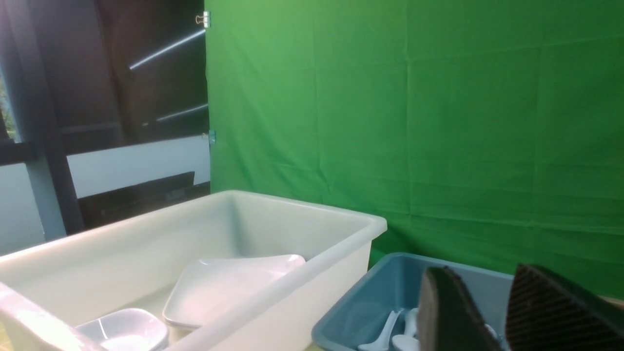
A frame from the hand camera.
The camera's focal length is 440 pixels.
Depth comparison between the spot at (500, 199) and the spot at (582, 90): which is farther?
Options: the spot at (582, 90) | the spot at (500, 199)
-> the spot at (500, 199)
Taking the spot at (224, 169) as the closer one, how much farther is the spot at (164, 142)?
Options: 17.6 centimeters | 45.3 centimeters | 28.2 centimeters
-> 28.2 centimeters
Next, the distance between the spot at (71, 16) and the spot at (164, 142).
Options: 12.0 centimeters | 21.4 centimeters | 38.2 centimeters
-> 38.2 centimeters
